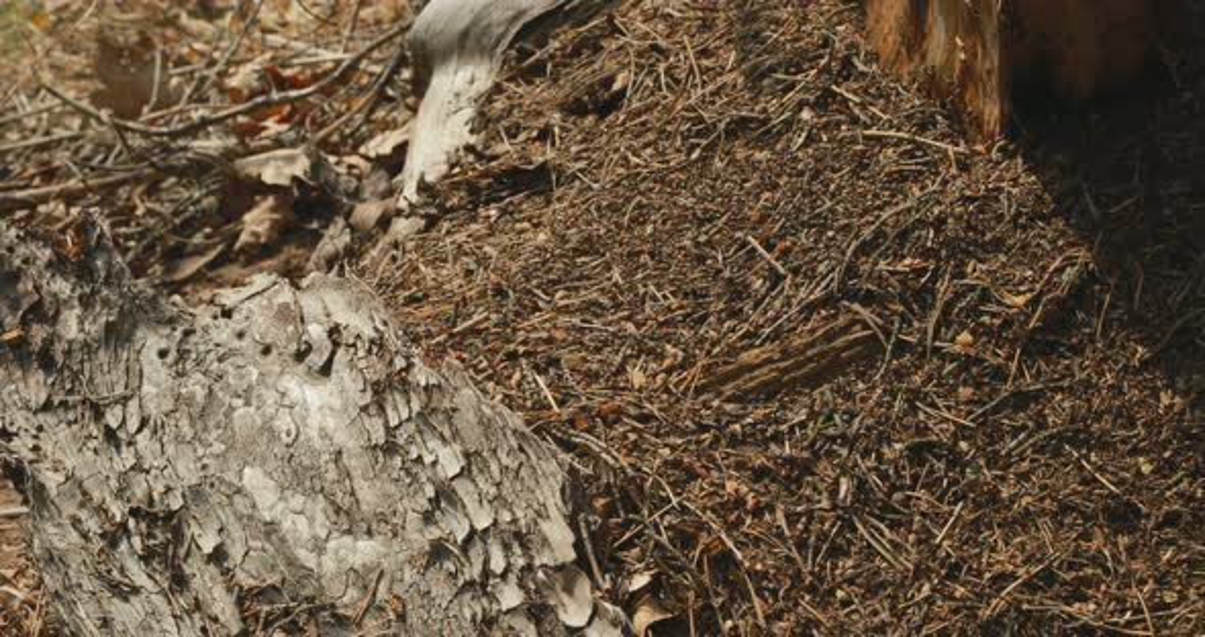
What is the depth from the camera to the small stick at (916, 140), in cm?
328.5
